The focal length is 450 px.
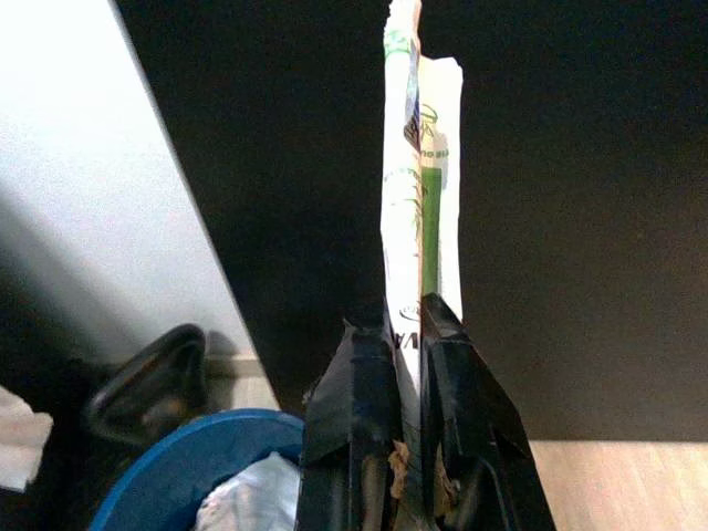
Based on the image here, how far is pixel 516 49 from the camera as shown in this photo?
291mm

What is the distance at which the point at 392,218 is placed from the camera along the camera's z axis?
0.101 m

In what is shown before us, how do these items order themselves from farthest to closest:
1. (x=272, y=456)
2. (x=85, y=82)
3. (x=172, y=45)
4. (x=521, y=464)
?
(x=272, y=456) > (x=85, y=82) > (x=172, y=45) > (x=521, y=464)

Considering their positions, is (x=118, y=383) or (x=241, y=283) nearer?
(x=241, y=283)

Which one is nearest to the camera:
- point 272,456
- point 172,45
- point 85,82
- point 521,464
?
point 521,464

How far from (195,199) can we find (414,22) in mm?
330

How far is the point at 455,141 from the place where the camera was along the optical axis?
0.151 metres

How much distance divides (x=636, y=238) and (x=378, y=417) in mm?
433

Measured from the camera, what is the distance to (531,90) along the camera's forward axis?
0.311 meters

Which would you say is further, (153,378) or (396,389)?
(153,378)

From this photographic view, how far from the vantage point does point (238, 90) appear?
0.323 meters

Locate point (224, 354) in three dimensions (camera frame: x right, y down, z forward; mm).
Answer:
(-242, 177, 834)

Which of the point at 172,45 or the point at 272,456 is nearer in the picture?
the point at 172,45

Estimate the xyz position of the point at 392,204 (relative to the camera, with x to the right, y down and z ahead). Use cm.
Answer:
(0.9, -1.3, 10.3)

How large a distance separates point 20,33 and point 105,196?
7.83 inches

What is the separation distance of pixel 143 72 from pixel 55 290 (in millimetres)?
581

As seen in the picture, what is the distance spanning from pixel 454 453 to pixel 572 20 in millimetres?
302

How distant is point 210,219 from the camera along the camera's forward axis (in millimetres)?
420

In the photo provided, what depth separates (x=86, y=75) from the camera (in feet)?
1.503

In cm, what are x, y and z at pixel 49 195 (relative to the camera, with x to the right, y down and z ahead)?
(-39.7, -8.3, 58.2)

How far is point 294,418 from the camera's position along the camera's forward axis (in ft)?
1.748

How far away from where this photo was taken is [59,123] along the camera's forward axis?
0.503 meters

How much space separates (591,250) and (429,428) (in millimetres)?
410
